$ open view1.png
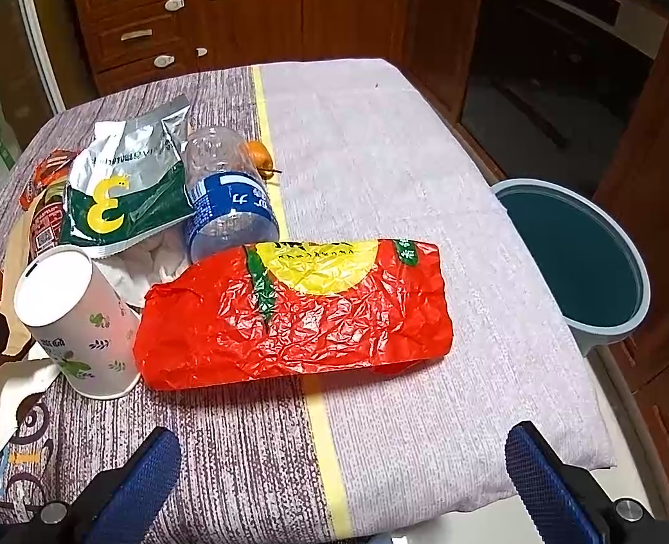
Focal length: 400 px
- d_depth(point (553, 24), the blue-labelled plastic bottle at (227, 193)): 41 cm
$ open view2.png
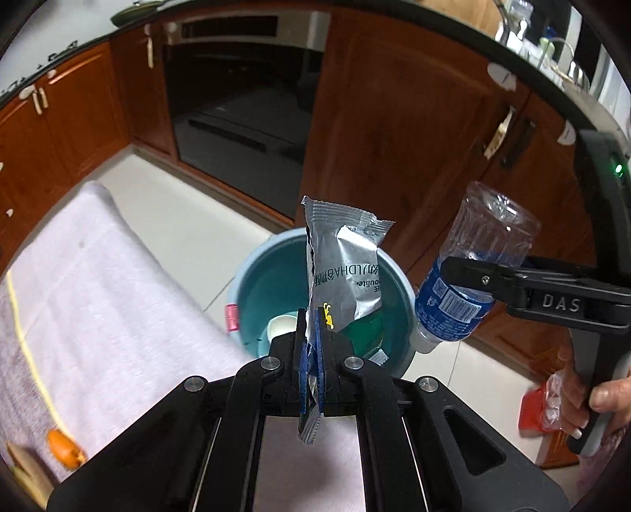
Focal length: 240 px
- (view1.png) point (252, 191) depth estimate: 26 cm
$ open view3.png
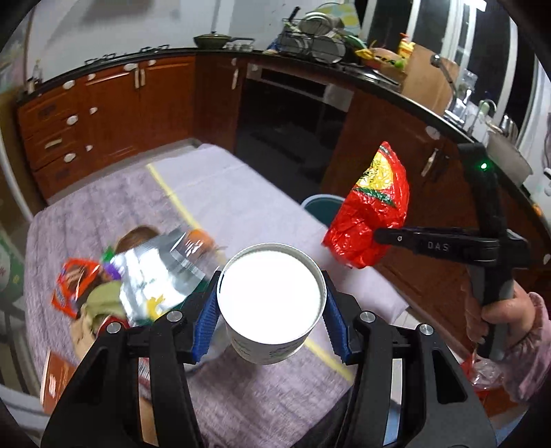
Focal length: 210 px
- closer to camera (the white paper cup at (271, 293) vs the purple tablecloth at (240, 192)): The white paper cup
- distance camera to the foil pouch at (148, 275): 19 cm
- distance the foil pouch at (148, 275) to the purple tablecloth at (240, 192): 28 cm
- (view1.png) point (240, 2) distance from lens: 118 cm
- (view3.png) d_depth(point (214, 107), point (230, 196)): 75 cm
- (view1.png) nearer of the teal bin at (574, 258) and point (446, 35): The teal bin at (574, 258)
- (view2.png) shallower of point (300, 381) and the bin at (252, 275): Point (300, 381)
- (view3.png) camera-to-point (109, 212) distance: 33 cm
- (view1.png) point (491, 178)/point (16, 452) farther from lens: Point (491, 178)
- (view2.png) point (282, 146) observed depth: 57 cm
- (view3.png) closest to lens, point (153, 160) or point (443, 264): Point (443, 264)
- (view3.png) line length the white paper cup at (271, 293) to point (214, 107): 137 cm
